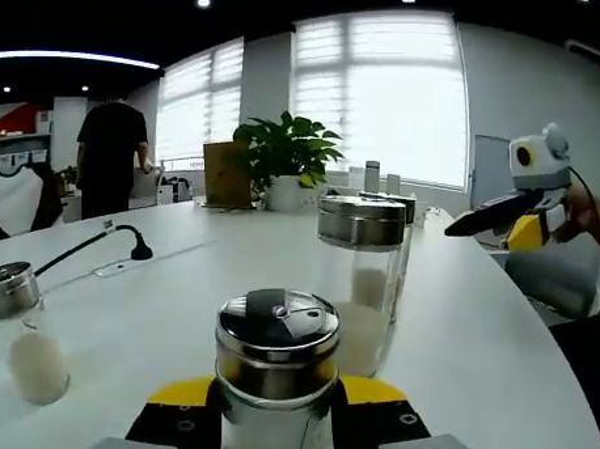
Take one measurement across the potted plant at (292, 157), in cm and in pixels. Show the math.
Real span ≈ 29.7 cm
Endpoints: (250, 173), (333, 142)
Span in the image = √((333 - 250)² + (173 - 142)²) = 89 px
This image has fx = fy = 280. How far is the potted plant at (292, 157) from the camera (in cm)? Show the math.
Distance = focal length × real span / span in the image = 280 × 29.7 / 89 = 93.4 cm
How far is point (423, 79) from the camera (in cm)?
177.7
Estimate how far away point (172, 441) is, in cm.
6.0
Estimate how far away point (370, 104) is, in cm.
210.4
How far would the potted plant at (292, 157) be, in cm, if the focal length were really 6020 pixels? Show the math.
Distance = focal length × real span / span in the image = 6020 × 29.7 / 89 = 2008.9 cm
